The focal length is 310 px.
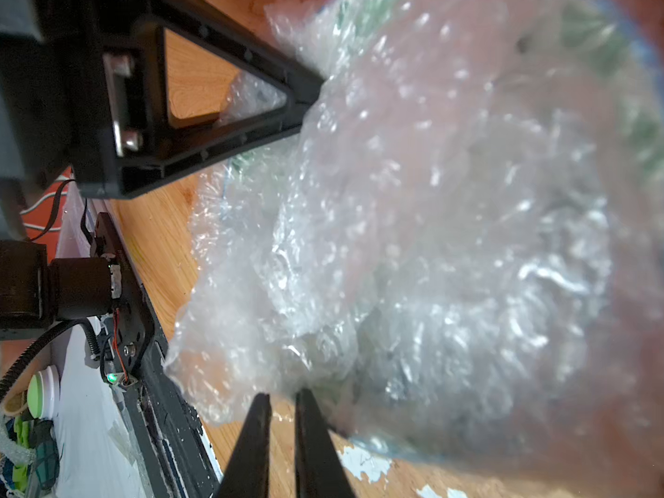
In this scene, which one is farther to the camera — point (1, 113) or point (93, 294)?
point (93, 294)

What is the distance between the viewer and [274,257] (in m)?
0.10

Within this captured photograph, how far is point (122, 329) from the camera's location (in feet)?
1.04

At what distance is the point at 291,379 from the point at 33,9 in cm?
10.8

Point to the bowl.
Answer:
(641, 131)

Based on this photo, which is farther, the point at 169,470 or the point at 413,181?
the point at 169,470

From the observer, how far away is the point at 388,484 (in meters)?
0.15

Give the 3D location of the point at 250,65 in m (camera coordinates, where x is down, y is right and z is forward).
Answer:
(-0.057, -0.027, 0.098)

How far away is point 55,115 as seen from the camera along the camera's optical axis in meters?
0.07

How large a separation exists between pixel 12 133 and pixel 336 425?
0.11 m

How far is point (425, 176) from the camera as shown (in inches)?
2.78

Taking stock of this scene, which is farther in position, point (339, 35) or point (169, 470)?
point (169, 470)

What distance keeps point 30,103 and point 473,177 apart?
3.99 inches

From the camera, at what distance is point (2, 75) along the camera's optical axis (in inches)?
2.15

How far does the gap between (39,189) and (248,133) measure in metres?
0.07

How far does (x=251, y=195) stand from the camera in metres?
0.12

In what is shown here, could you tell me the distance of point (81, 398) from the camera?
43.5 cm

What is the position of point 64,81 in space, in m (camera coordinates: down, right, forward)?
(-0.044, -0.076, 0.076)
